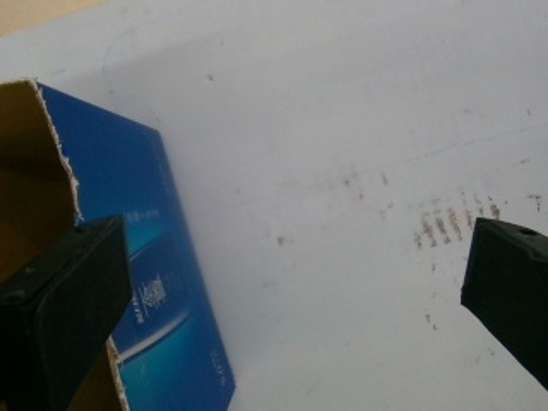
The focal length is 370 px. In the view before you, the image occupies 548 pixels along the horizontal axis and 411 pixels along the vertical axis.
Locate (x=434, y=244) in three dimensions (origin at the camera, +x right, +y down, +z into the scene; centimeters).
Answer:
(13.6, 3.3, 32.2)

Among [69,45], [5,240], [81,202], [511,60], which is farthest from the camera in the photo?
[69,45]

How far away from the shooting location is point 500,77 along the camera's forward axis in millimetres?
308

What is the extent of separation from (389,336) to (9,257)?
1.004ft

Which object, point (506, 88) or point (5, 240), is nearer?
point (5, 240)

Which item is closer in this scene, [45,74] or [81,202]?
[81,202]

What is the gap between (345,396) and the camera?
338 millimetres

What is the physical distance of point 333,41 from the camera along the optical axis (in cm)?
31.6

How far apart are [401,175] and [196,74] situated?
0.653 feet

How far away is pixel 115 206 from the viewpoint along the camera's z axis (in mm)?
214

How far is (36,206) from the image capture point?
0.283 metres

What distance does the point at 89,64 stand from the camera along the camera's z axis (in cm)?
33.3

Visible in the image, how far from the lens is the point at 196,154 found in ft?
1.088

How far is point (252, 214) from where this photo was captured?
0.332 meters

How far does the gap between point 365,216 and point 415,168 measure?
0.058 meters

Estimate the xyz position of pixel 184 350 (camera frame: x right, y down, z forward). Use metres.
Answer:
(-0.063, 0.101, 0.257)

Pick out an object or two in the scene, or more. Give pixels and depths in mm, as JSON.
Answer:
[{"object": "blue cardboard box", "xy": [153, 257], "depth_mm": 246}]

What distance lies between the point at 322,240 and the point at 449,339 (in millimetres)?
139
